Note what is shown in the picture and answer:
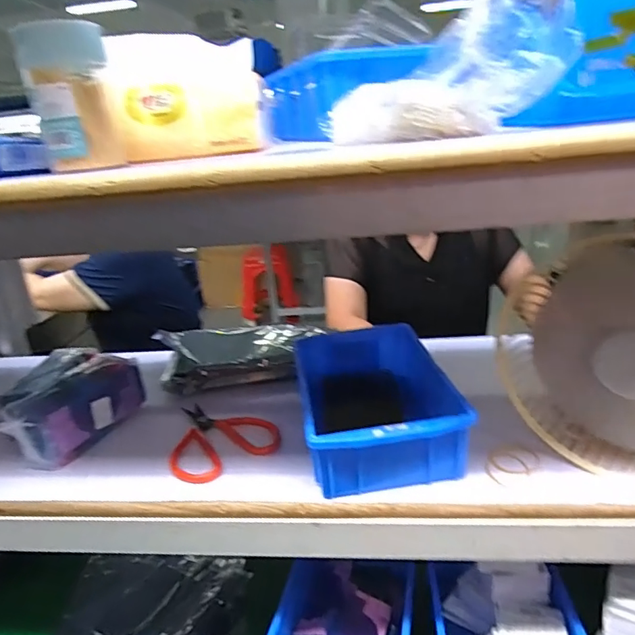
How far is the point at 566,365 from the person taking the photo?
413 mm

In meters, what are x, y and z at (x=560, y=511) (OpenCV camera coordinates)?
(0.182, 0.145, 0.374)

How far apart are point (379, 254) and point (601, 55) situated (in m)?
0.724

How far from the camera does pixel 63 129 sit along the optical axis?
0.290 m

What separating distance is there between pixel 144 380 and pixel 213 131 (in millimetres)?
312

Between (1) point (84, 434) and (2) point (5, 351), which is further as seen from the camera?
(2) point (5, 351)

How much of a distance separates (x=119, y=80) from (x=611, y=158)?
0.999ft

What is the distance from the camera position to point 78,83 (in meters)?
0.285

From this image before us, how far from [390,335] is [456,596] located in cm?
29.0

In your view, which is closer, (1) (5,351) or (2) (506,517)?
(2) (506,517)

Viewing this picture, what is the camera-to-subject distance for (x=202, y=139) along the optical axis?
0.340 m

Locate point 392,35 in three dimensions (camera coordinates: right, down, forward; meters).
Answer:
(0.066, -0.250, 0.442)

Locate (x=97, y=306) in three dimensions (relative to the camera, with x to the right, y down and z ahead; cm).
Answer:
(-53.4, -2.7, 121.1)

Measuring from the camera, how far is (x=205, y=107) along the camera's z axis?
1.076 ft

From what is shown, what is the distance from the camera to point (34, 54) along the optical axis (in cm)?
28.1

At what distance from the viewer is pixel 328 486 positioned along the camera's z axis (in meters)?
0.392

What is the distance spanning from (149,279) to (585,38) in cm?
116.4

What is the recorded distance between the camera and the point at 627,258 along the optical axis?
365 millimetres

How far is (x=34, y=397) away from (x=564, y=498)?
464mm

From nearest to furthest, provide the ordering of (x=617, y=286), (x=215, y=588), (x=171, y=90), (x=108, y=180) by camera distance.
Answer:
1. (x=108, y=180)
2. (x=171, y=90)
3. (x=617, y=286)
4. (x=215, y=588)

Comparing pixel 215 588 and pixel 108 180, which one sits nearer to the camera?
pixel 108 180

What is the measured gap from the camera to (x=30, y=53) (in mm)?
280

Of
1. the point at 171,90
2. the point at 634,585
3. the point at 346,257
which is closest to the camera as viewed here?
the point at 171,90
